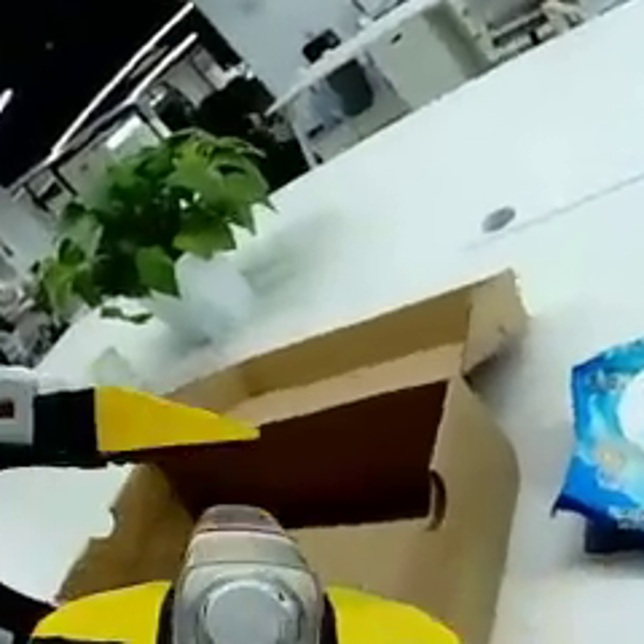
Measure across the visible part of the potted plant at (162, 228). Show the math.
True size ≈ 23.8 cm
Edge pixels: (64, 212), (234, 241)
Size in the image = √((234 − 64)² + (241 − 212)²) = 172 px
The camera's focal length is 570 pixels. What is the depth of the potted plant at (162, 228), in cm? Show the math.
Distance from the camera = focal length × true size / size in the image = 570 × 23.8 / 172 = 78.9 cm
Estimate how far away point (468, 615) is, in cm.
22.2
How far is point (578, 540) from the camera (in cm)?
24.2
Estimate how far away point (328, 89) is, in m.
4.683
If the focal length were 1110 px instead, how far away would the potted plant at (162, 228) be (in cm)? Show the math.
Distance from the camera = focal length × true size / size in the image = 1110 × 23.8 / 172 = 153.6 cm
